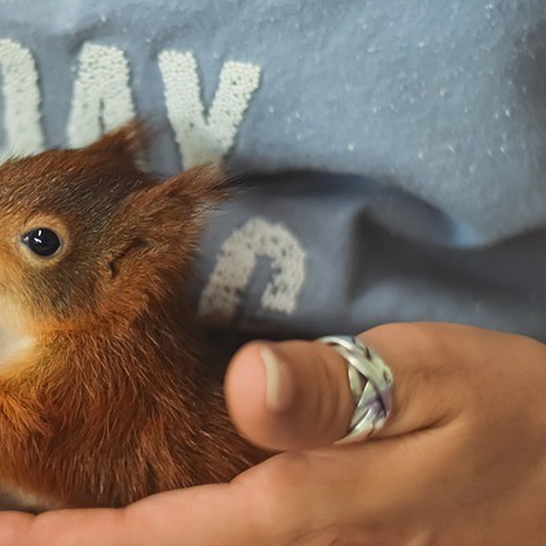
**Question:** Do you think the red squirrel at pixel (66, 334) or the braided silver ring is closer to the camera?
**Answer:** braided silver ring

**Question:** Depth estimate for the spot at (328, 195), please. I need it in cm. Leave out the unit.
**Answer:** 35.4

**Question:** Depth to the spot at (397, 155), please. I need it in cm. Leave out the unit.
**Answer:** 33.3

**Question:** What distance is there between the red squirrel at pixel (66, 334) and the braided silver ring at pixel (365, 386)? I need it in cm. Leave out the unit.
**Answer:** 8.3

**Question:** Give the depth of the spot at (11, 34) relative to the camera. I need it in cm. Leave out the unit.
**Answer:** 34.2

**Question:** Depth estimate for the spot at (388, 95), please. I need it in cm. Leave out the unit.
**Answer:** 32.9

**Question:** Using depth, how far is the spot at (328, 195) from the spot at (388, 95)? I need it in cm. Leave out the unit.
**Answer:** 3.4

